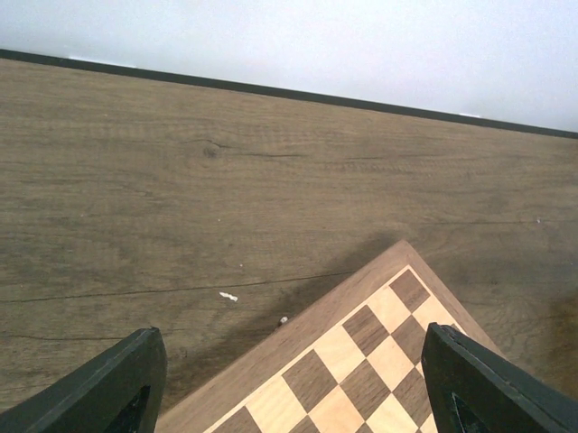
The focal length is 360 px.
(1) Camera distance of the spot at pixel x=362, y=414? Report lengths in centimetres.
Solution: About 24.4 centimetres
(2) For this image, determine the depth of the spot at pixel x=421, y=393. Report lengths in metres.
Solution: About 0.265 metres
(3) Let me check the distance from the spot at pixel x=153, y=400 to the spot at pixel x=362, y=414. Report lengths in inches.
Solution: About 7.8 inches
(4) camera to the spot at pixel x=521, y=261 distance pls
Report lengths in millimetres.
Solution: About 417 millimetres
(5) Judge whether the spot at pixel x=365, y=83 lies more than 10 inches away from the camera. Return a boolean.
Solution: True
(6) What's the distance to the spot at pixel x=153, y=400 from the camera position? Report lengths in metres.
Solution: About 0.088 metres
